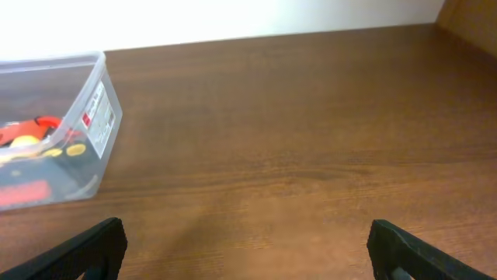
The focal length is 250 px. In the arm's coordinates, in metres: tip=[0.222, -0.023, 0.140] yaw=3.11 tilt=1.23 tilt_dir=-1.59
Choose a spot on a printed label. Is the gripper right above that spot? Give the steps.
Printed label: pixel (99, 117)
Going straight down, the gripper lands: below the image
Offset right in the image: about -0.183 m
Offset up in the image: about 0.191 m
Image right, in the arm's axes = (cos(yaw), sin(yaw)) = (cos(3.11), sin(3.11)) = (-1.000, 0.032)
Image up, in the arm's axes = (-sin(yaw), cos(yaw)) = (-0.032, -1.000)
Move = offset right * image right + offset up * image up = -0.183 * (-1.000, 0.032) + 0.191 * (-0.032, -1.000) = (0.177, -0.197) m
New position = tip + move = (0.222, -0.023) + (0.177, -0.197) = (0.399, -0.220) m
Distance to move = sqrt(0.177^2 + (-0.197)^2) = 0.265 m
Lined up (within 0.02 m)? 0.265 >= 0.02, so no
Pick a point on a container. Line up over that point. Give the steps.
Container: pixel (36, 163)
Going straight down, the gripper lands: below the image
Offset right in the image: about -0.198 m
Offset up in the image: about 0.106 m
Image right, in the arm's axes = (cos(yaw), sin(yaw)) = (cos(3.11), sin(3.11)) = (-1.000, 0.032)
Image up, in the arm's axes = (-sin(yaw), cos(yaw)) = (-0.032, -1.000)
Move = offset right * image right + offset up * image up = -0.198 * (-1.000, 0.032) + 0.106 * (-0.032, -1.000) = (0.195, -0.112) m
New position = tip + move = (0.222, -0.023) + (0.195, -0.112) = (0.417, -0.135) m
Distance to move = sqrt(0.195^2 + (-0.112)^2) = 0.225 m
Lined up to begin with (within 0.02 m)? 0.225 >= 0.02, so no
